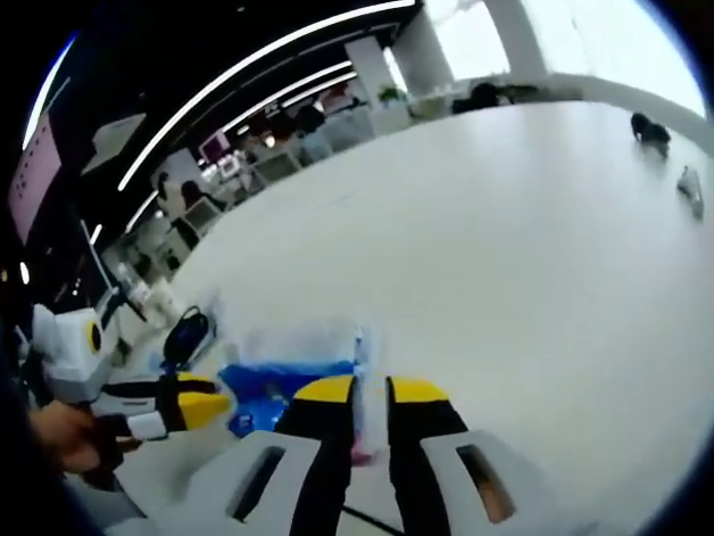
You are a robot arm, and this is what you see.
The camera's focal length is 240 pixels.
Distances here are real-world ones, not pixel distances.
The distance separating the point at column 424, row 213 and the point at column 366, row 240 is roughly 3.4 inches.
distance from the point at column 420, row 240 to the point at column 405, row 72 is roughly 236.1 inches
As far as I can tell, the point at column 210, row 148 is 107.9 inches from the camera.
The distance from the camera to the point at column 424, row 213 is 12.3 inches.
Going straight from the point at column 210, row 148 to the point at column 430, row 203 covers 145.5 inches.
